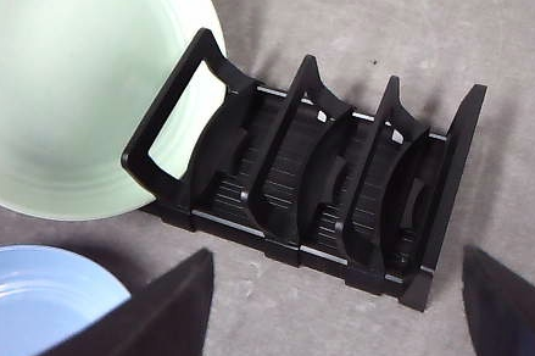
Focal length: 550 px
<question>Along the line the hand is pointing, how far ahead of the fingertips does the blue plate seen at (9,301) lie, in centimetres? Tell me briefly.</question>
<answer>About 17.9 centimetres.</answer>
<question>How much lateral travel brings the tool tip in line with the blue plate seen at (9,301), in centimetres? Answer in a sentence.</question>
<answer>I'd say 20.5 centimetres to the left.</answer>
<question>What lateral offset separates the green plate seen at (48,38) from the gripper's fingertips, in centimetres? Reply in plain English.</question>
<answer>For the green plate seen at (48,38): 17.8 centimetres to the left.</answer>
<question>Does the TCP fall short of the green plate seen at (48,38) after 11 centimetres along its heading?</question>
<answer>yes</answer>
